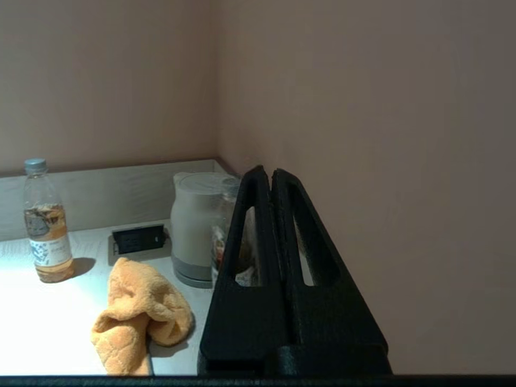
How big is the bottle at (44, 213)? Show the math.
True size ≈ 23.1 cm
Edge pixels: (35, 158), (55, 281)
Size in pixels = √((55 - 35)² + (281 - 158)²) = 125 px
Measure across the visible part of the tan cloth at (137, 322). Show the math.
True size ≈ 12.4 cm
Edge pixels: (103, 311), (184, 338)
Size in pixels = √((184 - 103)² + (338 - 311)²) = 85 px
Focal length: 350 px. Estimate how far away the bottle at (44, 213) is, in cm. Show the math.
Distance = focal length × true size / size in pixels = 350 × 23.1 / 125 = 64.7 cm
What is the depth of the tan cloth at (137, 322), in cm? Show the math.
Distance = focal length × true size / size in pixels = 350 × 12.4 / 85 = 51.1 cm
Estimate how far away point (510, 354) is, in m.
0.249
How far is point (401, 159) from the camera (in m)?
0.318
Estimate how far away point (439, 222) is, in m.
0.289
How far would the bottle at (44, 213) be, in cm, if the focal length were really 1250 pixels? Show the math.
Distance = focal length × true size / size in pixels = 1250 × 23.1 / 125 = 231.0 cm
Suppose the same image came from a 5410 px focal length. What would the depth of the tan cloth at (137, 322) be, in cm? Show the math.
Distance = focal length × true size / size in pixels = 5410 × 12.4 / 85 = 789.2 cm
